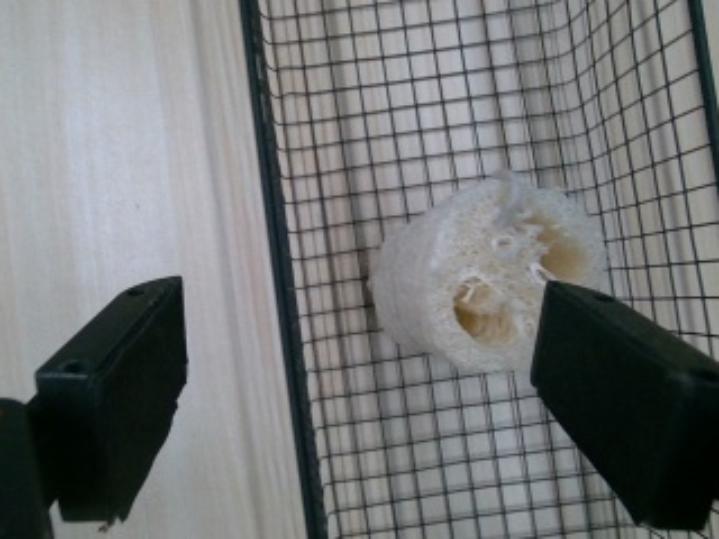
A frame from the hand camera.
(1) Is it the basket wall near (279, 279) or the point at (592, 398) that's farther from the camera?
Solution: the basket wall near (279, 279)
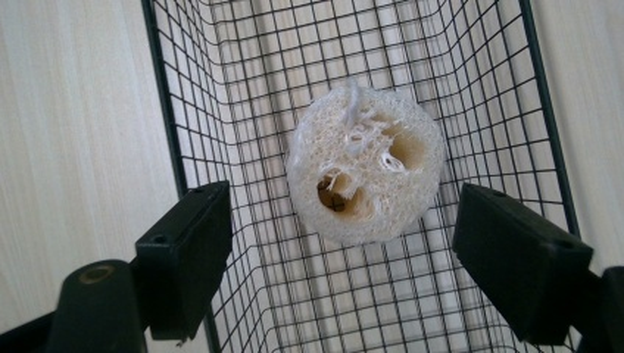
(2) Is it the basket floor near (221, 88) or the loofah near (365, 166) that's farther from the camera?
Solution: the basket floor
